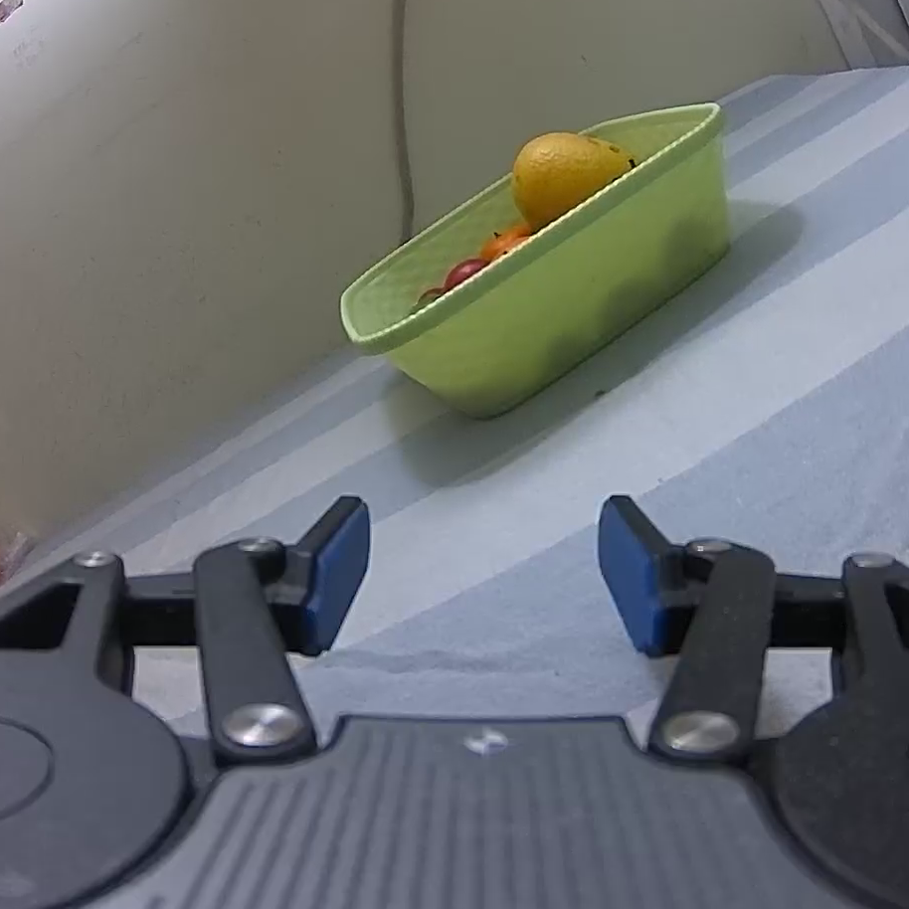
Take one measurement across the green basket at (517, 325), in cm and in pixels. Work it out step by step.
Real size: about 14.1 cm
Edges: (396, 366), (721, 150)
Size in pixels = sqrt((721 - 396)^2 + (366 - 150)^2) = 390 px
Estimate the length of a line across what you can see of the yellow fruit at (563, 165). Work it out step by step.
Real size: about 5.0 cm
Edges: (514, 199), (602, 140)
Size in pixels = sqrt((602 - 514)^2 + (199 - 140)^2) = 106 px
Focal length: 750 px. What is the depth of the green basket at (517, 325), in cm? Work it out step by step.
Depth = focal length * real size / size in pixels = 750 * 14.1 / 390 = 27.1 cm
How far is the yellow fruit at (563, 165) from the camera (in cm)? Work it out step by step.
Depth = focal length * real size / size in pixels = 750 * 5.0 / 106 = 35.4 cm
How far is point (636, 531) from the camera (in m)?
0.11
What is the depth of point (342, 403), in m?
0.42
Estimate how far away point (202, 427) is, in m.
0.58
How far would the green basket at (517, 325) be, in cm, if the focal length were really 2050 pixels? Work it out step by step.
Depth = focal length * real size / size in pixels = 2050 * 14.1 / 390 = 74.1 cm
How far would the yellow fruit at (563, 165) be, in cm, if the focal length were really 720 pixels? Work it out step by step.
Depth = focal length * real size / size in pixels = 720 * 5.0 / 106 = 34.0 cm
